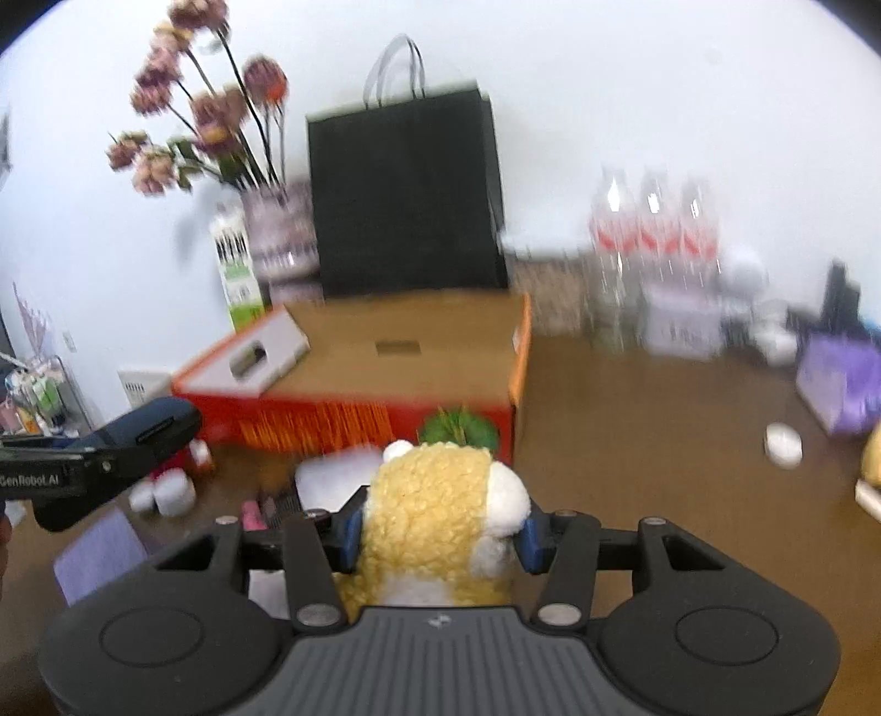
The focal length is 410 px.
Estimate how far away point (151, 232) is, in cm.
73.4
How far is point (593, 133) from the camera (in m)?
0.450
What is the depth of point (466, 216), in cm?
46.0
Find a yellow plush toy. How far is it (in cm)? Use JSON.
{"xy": [445, 508], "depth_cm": 11.0}
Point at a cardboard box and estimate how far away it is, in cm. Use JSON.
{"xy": [386, 361], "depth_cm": 48.8}
